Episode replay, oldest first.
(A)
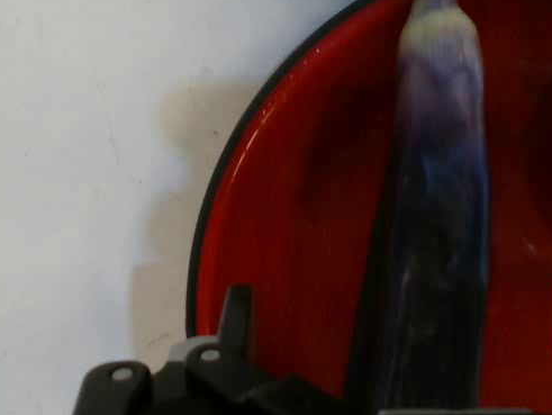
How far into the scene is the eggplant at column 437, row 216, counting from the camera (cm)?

The depth is 21.2cm.

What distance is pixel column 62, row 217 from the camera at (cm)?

Pixel column 62, row 217 sits about 26.3cm away.

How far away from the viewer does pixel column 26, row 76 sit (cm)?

Looks like 26.5cm.

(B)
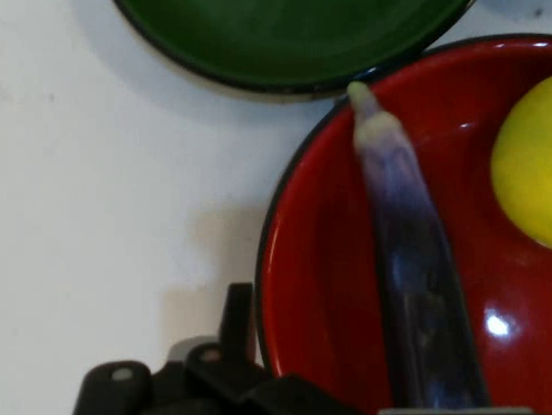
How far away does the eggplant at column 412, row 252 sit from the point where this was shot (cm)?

Roughly 30.6cm from the viewpoint.

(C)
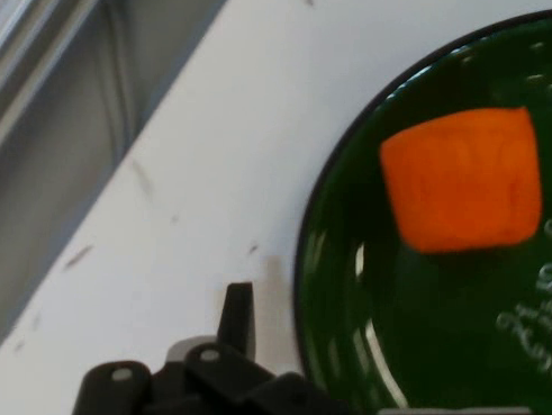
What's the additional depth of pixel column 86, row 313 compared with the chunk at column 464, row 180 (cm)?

Roughly 11.0cm.

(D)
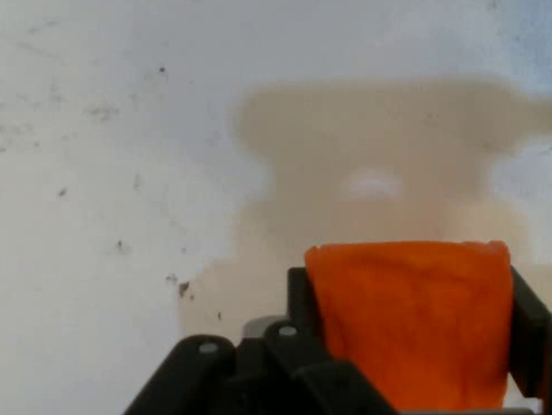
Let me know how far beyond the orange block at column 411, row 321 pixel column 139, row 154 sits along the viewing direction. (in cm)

10.2cm.

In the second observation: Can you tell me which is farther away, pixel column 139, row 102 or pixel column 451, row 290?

Pixel column 139, row 102 is farther.

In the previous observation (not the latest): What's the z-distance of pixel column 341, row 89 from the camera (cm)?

Somewhere near 33.7cm.

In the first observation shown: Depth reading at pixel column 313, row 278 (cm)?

I'd say 25.5cm.

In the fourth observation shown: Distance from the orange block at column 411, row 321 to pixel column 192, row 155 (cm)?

It's about 12.4cm.

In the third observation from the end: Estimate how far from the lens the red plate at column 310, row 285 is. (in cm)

34.2cm, roughly.

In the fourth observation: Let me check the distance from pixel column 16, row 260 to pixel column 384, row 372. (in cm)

Roughly 18.2cm in a straight line.

